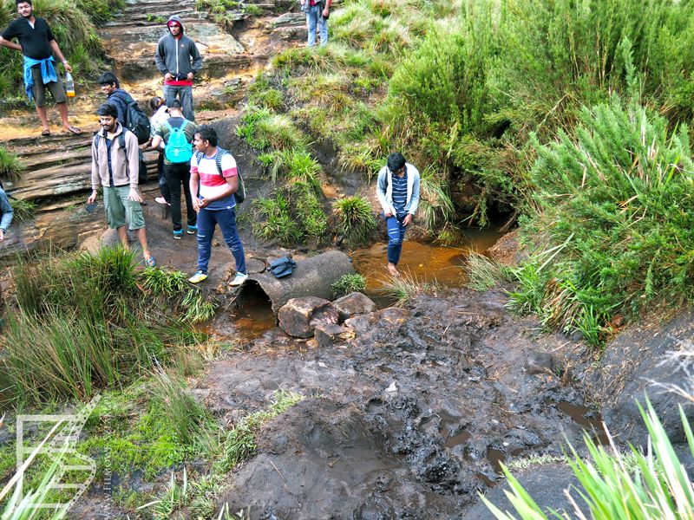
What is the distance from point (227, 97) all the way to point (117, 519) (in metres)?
9.52

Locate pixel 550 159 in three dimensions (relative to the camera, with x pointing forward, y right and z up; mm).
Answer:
(5914, 2063, 1025)

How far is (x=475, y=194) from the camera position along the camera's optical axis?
986 cm

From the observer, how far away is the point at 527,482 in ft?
12.0

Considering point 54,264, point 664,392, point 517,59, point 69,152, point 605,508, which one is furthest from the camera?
point 69,152

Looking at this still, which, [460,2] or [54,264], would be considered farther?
[460,2]

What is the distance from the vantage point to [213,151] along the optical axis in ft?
22.1

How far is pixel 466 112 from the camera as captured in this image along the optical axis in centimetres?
934

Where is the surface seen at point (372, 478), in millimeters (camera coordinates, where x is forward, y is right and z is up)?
(4145, 182, -1557)

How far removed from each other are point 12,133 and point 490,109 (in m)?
7.82

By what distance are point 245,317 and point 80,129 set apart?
5.13 metres

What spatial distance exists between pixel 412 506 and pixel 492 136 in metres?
6.83

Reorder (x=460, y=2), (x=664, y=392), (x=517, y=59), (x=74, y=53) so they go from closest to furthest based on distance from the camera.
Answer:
(x=664, y=392), (x=517, y=59), (x=74, y=53), (x=460, y=2)

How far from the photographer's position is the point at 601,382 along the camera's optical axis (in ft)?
16.4

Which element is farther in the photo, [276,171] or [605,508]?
[276,171]

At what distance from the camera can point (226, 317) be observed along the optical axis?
24.3ft

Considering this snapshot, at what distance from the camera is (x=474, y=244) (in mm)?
9180

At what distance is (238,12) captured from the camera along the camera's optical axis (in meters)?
14.6

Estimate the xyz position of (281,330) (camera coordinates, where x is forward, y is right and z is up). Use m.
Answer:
(7.12, -0.80, -0.86)

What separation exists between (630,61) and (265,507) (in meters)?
5.52

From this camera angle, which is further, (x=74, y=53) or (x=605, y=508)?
(x=74, y=53)

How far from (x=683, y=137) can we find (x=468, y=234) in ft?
15.6

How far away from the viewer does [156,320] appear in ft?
22.9
